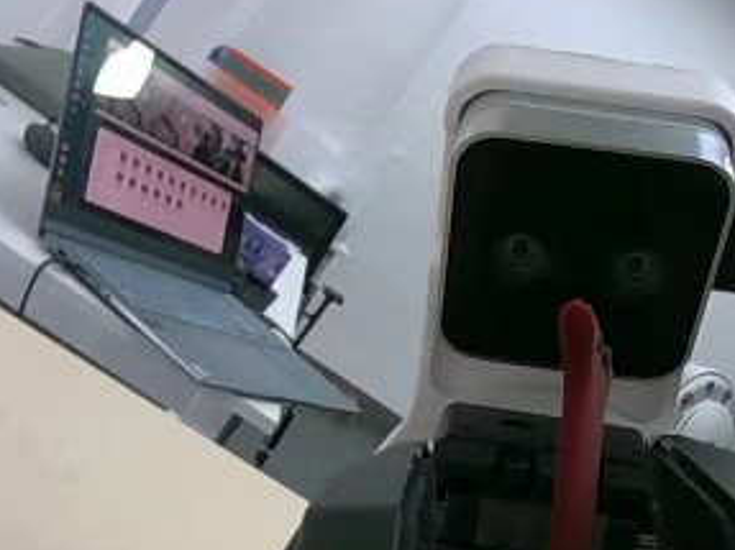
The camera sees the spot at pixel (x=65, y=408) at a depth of 568 mm.
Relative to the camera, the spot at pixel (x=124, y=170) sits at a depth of 1073 mm.
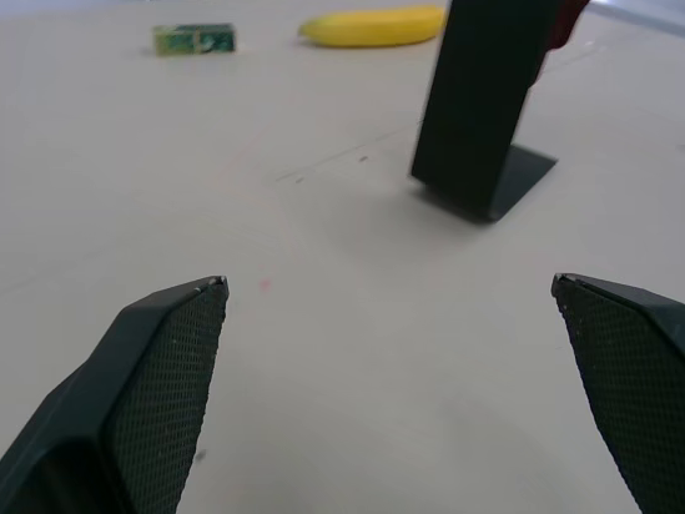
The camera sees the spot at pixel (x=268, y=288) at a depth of 218 mm.
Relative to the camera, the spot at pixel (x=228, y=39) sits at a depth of 437 mm.
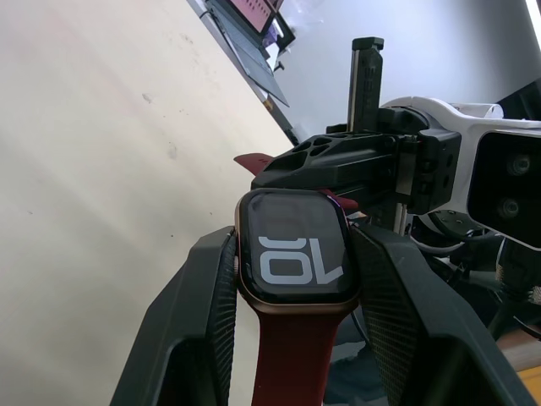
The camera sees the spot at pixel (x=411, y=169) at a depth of 143 mm.
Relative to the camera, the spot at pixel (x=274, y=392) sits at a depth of 93 mm.
